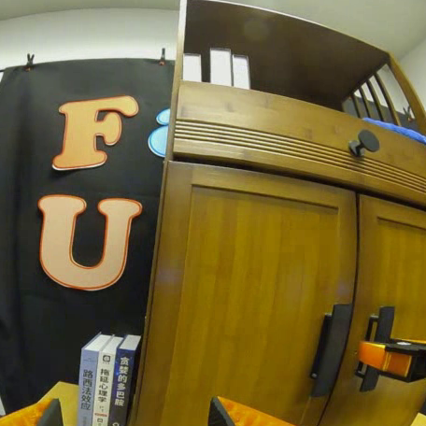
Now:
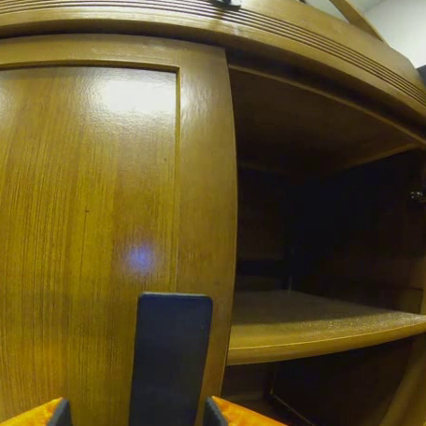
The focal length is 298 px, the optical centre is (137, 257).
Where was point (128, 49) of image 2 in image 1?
[323, 194]
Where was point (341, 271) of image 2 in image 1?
hidden
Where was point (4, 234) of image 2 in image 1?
[279, 279]
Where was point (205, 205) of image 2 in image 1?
[346, 270]
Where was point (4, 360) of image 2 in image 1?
[269, 334]
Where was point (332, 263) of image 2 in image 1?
hidden
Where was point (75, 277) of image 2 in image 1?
[304, 297]
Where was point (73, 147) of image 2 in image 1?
[306, 245]
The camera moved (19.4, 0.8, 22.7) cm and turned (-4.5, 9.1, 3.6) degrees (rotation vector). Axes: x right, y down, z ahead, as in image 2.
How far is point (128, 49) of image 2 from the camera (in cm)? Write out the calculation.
In image 1: (323, 194)
Lens distortion: too large to triangulate
Estimated depth ≈ 14.3 cm
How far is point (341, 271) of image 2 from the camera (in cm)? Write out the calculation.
In image 1: hidden, so can't triangulate
Estimated depth ≈ 37.2 cm
